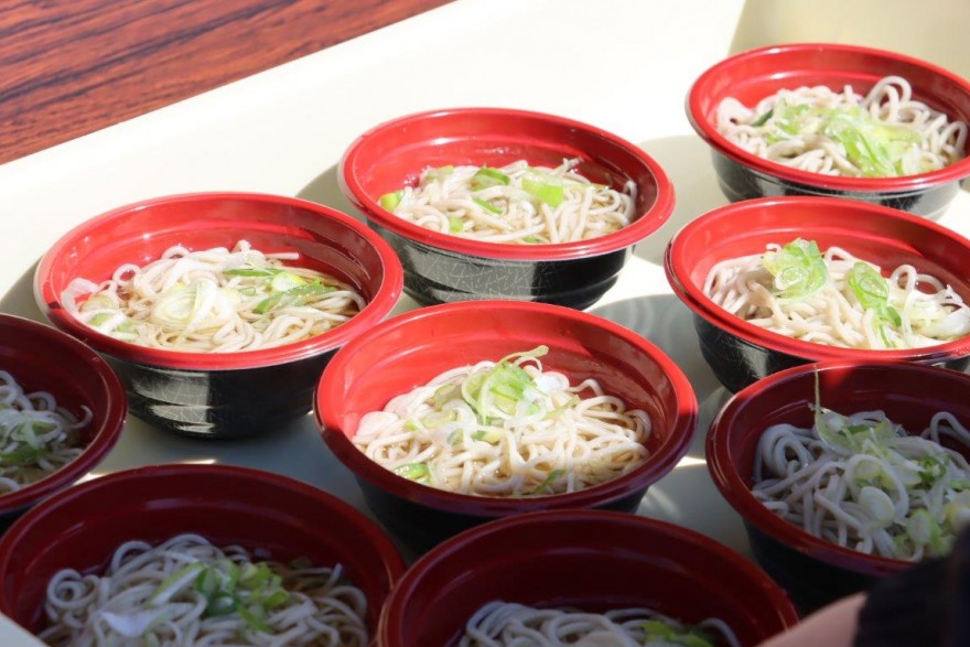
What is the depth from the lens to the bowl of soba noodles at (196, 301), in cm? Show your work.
Edges: (34, 287), (403, 287)
Physical span across the line of sight: about 14.3 cm
Apparent span = 403 - 34 = 369 px
Focal length: about 3130 px
Depth = focal length * physical span / apparent span = 3130 * 14.3 / 369 = 121.3 cm
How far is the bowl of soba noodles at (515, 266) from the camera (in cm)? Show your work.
Edges: (342, 190), (676, 199)
Physical span across the line of sight: about 13.8 cm
Apparent span = sqrt((676 - 342)^2 + (199 - 190)^2) = 334 px
Depth = focal length * physical span / apparent span = 3130 * 13.8 / 334 = 129.3 cm
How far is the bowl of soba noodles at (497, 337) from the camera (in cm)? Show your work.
Edges: (326, 447), (687, 377)
Physical span across the line of sight: about 13.9 cm
Apparent span = sqrt((687 - 326)^2 + (447 - 377)^2) = 368 px
Depth = focal length * physical span / apparent span = 3130 * 13.9 / 368 = 118.2 cm
